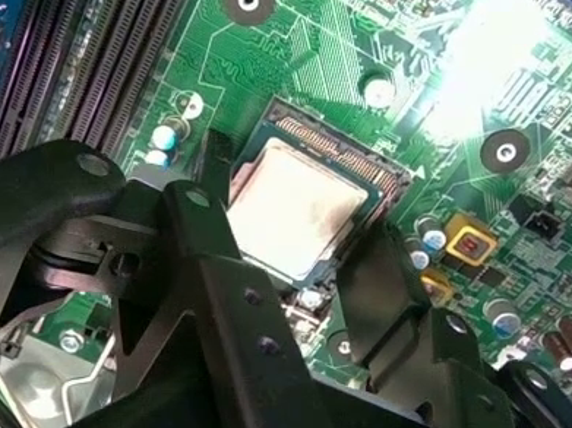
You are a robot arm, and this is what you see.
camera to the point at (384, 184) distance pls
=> Estimated at 15.7 cm.
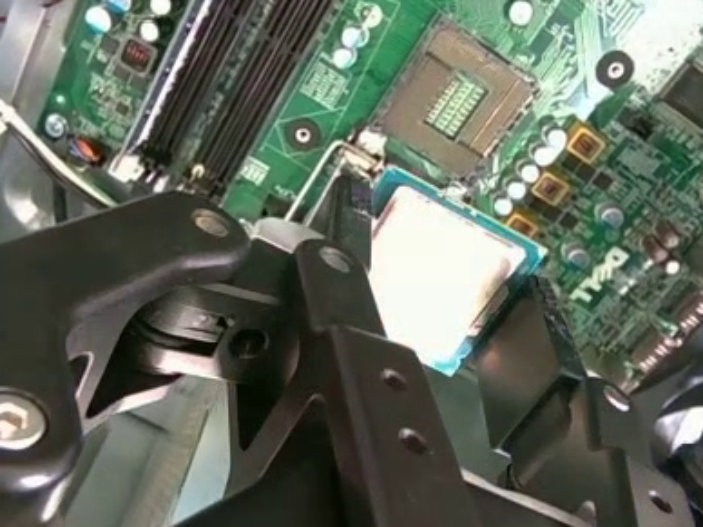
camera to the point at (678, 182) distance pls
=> Estimated at 25.1 cm.
